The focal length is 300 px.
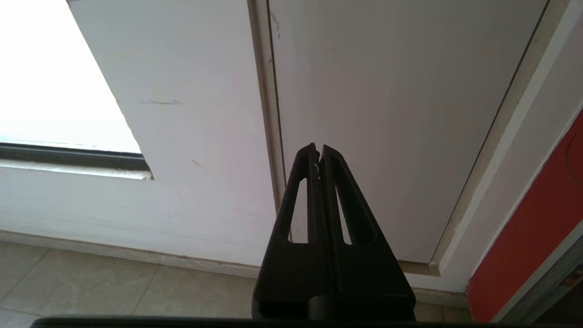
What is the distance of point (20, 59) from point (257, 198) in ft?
2.522

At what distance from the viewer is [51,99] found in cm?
90.7

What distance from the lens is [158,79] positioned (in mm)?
717

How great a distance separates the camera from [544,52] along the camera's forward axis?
555 mm

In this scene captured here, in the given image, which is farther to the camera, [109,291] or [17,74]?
[109,291]

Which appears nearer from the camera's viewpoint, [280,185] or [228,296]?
[280,185]

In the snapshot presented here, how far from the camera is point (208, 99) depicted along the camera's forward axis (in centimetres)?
73.3

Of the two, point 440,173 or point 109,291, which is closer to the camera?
point 440,173

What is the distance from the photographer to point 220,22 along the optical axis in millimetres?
611

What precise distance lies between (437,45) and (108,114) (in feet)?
2.969

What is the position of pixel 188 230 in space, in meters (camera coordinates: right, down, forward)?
(-0.384, 0.241, 1.115)

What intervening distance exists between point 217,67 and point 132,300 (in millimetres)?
1043

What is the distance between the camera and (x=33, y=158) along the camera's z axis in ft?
3.470

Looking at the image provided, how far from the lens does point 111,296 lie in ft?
3.998

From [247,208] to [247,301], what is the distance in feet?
1.440

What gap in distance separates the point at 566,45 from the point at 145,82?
33.92 inches

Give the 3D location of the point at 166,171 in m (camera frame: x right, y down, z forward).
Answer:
(-0.386, 0.018, 0.926)

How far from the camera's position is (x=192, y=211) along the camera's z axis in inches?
40.73

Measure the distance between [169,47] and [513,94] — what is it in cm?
74.3

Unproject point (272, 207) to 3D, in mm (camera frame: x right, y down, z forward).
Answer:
(-59, 130, 942)

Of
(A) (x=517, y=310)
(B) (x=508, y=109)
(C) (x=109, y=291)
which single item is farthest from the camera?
(C) (x=109, y=291)

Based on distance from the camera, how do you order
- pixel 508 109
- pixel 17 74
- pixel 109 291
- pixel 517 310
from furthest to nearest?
pixel 109 291
pixel 17 74
pixel 517 310
pixel 508 109

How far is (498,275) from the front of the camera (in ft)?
2.653
